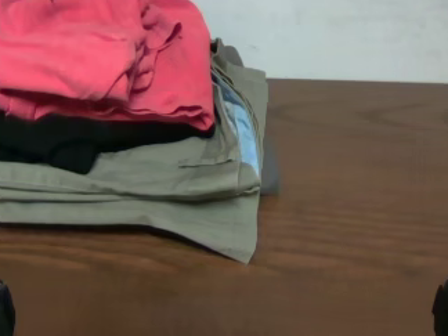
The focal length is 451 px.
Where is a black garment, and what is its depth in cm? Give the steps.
Pixel: (43, 140)
Endpoints: (60, 168), (64, 116)
Size in the image = sqrt((64 - 60)^2 + (168 - 116)^2) = 52 px
True size ≈ 3.8 cm
Distance = focal length * true size / size in the image = 451 * 3.8 / 52 = 33.0 cm
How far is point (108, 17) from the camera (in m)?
0.401
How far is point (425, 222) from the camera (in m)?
0.371
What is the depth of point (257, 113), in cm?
42.6
